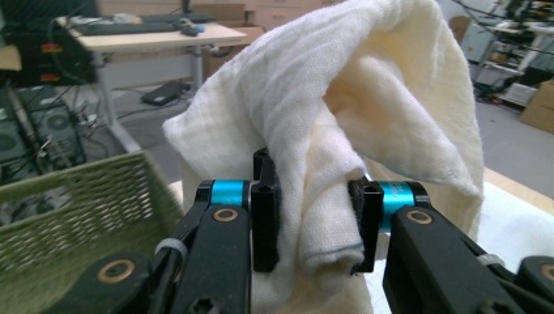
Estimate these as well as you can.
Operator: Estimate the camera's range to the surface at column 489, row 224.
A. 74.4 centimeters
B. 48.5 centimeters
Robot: B
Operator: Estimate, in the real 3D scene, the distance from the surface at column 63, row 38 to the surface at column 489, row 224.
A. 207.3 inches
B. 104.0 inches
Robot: B
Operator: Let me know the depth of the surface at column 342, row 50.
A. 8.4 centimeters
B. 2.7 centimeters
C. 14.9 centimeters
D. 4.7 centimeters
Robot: A
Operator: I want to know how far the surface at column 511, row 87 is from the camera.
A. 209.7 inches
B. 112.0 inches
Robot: B
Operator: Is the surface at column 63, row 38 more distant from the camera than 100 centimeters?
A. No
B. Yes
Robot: B
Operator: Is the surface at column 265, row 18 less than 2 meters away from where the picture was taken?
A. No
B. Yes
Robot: A
